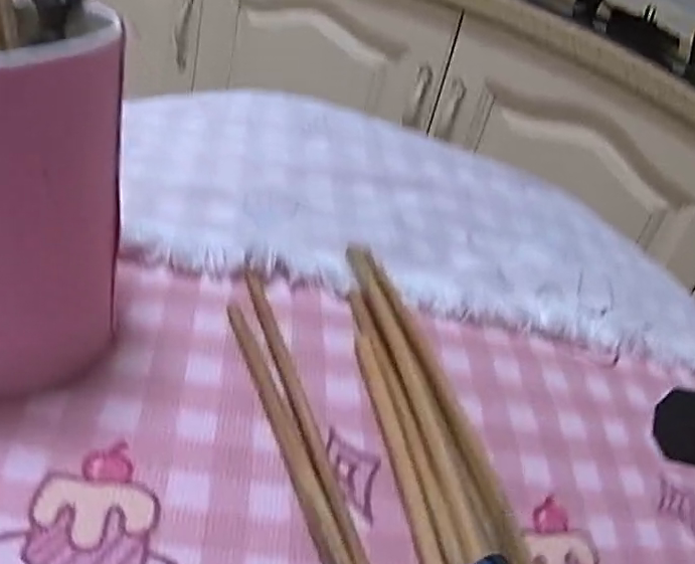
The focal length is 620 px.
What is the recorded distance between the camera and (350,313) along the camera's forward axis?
9.82 inches

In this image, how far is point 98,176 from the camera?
15.7cm

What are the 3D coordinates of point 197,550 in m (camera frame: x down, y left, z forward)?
(0.072, 0.039, 0.151)

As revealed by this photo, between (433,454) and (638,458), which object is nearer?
(433,454)

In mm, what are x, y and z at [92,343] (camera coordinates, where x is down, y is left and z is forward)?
(19, 82, 188)

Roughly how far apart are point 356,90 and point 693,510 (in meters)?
0.738

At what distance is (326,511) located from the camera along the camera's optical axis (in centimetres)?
17.2

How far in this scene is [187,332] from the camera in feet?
0.711

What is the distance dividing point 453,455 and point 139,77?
1.017m

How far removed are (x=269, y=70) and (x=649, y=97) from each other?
54.3cm

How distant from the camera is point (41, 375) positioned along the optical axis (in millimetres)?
174

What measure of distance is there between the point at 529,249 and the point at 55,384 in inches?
9.96

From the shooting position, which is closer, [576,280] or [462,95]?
[576,280]

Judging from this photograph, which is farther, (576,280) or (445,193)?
(445,193)

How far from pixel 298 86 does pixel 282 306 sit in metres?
0.721

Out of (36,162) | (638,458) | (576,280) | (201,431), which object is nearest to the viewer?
(36,162)

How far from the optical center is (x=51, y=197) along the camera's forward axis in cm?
14.5

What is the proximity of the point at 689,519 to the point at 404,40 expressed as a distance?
706 millimetres

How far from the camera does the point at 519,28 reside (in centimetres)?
69.6

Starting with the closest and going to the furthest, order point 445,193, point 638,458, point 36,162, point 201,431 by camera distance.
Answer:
point 36,162
point 201,431
point 638,458
point 445,193

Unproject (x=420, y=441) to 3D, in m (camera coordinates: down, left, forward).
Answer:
(0.051, -0.025, 0.199)

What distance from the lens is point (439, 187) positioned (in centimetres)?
36.1

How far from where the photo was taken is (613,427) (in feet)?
0.794
